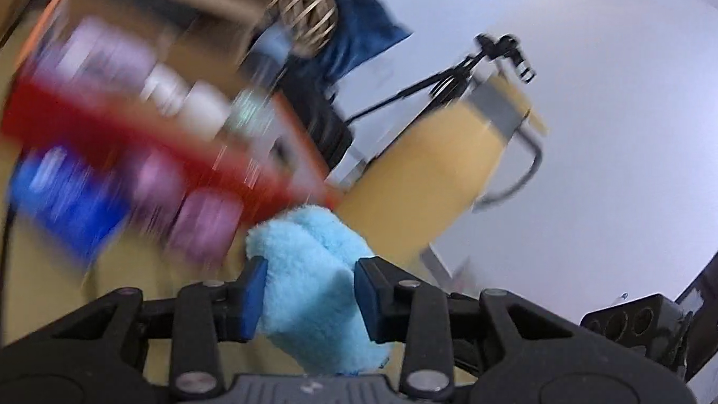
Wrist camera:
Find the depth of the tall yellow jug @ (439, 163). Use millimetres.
Maybe 477 millimetres.

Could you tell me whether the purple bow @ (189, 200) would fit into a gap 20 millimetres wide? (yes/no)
No.

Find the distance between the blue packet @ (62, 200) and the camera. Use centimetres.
That's 21 centimetres.

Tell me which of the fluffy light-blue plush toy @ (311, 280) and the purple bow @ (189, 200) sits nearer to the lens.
The fluffy light-blue plush toy is in front.

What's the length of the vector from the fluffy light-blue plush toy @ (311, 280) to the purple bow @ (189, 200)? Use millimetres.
My estimate is 186 millimetres.

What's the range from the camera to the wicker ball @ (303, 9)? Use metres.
Roughly 0.91 metres from the viewpoint.

